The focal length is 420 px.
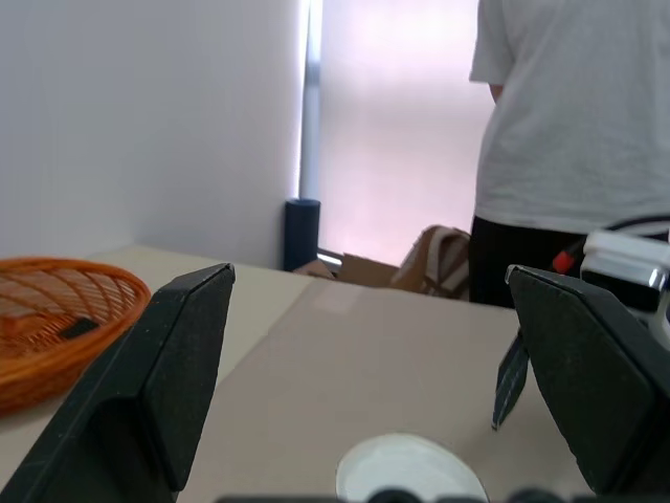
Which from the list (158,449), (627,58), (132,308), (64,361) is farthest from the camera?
(627,58)

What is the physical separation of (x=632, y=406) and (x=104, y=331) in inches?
16.31

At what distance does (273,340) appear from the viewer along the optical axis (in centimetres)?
53.8

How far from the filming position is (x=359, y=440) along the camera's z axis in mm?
379

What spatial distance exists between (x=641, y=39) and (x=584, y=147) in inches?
7.55

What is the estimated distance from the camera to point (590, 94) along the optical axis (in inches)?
29.54

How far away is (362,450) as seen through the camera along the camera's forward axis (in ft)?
1.085

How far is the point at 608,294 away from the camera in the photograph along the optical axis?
0.078 meters

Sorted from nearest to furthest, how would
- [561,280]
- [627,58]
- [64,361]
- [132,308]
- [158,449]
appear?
[158,449] < [561,280] < [64,361] < [132,308] < [627,58]

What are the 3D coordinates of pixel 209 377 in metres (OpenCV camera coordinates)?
(-0.026, 0.026, 0.086)

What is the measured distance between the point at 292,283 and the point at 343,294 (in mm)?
99

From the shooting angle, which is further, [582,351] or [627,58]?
[627,58]

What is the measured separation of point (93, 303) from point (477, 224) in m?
0.753

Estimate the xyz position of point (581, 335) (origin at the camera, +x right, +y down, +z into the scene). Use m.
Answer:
(0.046, 0.015, 0.075)

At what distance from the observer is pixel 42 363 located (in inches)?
13.07

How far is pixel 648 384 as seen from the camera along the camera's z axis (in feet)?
0.198

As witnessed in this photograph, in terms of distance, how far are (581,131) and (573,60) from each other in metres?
0.130

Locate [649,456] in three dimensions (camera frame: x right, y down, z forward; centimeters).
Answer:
(4.8, 3.1, 6.1)

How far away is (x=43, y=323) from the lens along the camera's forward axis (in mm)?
492

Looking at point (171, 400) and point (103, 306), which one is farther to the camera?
point (103, 306)

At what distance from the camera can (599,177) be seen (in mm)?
784

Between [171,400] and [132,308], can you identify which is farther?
[132,308]
